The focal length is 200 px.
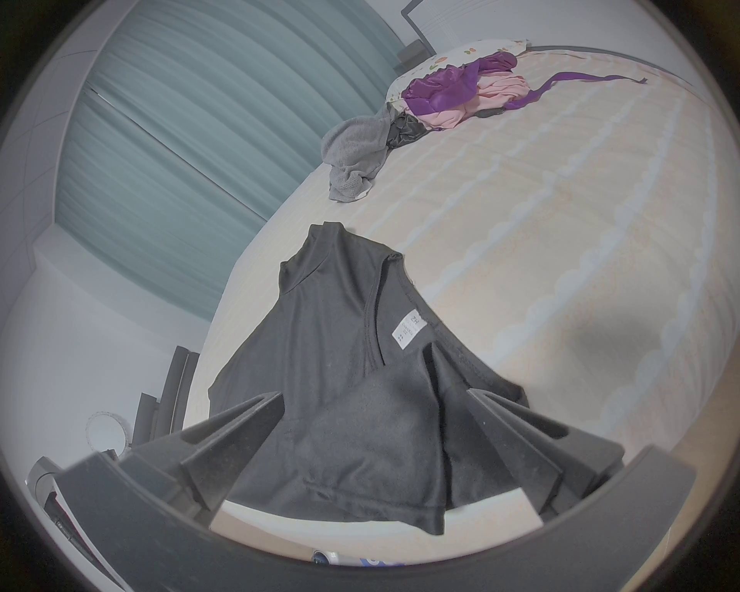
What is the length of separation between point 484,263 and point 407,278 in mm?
74

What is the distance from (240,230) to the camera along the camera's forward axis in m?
1.532

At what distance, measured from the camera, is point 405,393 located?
0.447ft

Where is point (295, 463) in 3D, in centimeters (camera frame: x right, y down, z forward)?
(-7.5, 17.0, 15.8)

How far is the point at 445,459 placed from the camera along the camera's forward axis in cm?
9.7

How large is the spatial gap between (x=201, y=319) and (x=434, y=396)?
302.4 centimetres

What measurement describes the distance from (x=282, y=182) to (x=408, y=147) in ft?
4.499

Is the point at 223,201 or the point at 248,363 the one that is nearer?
the point at 248,363

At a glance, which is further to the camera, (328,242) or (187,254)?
(187,254)

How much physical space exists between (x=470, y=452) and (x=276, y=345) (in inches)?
11.42

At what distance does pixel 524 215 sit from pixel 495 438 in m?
0.175

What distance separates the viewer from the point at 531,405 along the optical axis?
0.288ft

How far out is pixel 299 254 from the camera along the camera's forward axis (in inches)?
15.39

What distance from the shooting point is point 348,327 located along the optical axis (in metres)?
0.212

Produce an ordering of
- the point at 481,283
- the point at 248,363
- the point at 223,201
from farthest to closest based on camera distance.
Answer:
the point at 223,201, the point at 248,363, the point at 481,283

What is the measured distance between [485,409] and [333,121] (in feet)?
5.599

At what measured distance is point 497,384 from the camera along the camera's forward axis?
0.344ft

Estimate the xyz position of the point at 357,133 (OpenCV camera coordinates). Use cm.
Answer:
(-2.6, -36.0, 36.7)

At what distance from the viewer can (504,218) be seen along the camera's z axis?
155 millimetres

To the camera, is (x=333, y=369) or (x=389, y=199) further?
(x=389, y=199)

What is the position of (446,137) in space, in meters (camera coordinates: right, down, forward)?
(0.140, -0.287, 0.289)

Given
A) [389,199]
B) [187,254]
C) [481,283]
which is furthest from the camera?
[187,254]

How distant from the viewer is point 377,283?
8.29 inches
